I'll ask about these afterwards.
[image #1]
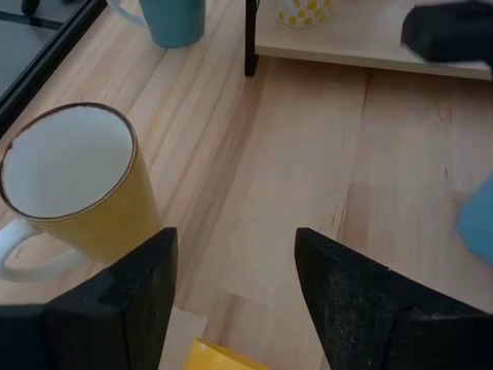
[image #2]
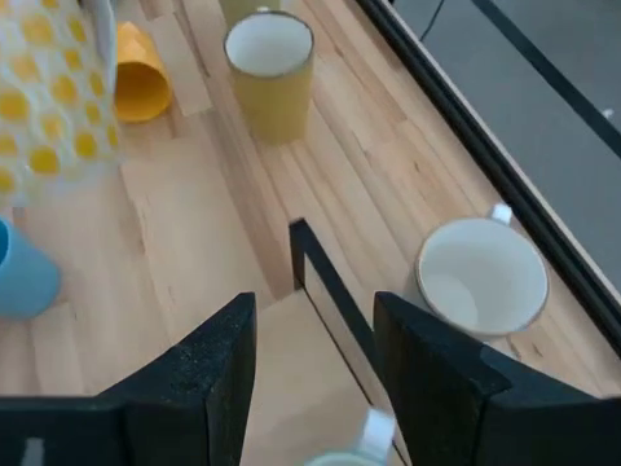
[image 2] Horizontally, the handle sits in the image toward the right.
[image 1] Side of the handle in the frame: left.
